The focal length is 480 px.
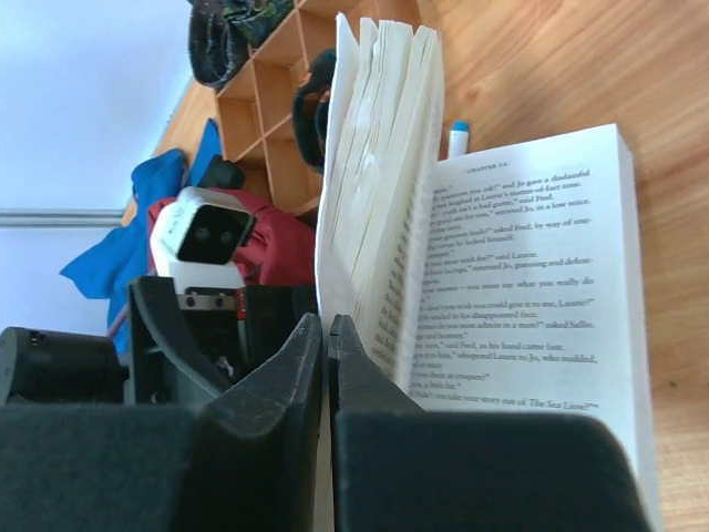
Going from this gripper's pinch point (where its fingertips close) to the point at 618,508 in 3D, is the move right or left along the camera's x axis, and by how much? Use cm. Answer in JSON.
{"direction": "right", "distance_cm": 2.5}

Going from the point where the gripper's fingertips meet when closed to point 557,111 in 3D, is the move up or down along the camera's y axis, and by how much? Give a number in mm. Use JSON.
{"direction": "up", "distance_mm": 114}

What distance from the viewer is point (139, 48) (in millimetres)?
650

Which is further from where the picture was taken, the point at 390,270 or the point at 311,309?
the point at 311,309

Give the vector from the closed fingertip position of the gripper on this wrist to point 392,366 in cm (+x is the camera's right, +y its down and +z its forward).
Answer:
(2.2, 1.8, 2.4)

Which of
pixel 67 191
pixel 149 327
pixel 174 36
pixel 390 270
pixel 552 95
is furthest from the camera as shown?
pixel 67 191

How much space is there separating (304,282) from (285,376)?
311 mm

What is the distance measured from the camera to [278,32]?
0.438m

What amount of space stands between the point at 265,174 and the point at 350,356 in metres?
0.445

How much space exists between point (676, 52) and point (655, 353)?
158 mm

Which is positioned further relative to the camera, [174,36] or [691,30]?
[174,36]

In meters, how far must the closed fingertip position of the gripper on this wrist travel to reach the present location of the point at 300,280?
0.253

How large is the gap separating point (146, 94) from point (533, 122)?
0.646 metres

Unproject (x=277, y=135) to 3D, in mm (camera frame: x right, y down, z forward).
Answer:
(-75, -126, 460)

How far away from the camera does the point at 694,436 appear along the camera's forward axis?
248 mm

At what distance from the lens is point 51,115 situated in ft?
2.370

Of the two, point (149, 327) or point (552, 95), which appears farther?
point (552, 95)

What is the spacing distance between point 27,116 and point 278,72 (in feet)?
1.579

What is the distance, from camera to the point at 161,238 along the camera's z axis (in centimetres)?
29.4

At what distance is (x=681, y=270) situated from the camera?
0.248 metres

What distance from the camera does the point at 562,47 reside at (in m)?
0.288

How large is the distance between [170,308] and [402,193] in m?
0.137

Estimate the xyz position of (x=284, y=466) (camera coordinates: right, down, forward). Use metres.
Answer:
(-0.008, 0.022, 0.053)

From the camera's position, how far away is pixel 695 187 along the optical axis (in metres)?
0.241

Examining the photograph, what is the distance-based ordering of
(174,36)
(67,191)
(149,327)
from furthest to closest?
(67,191)
(174,36)
(149,327)

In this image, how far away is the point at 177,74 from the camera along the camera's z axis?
2.354 feet

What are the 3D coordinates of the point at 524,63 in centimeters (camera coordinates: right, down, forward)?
(11.0, -13.1, 30.7)
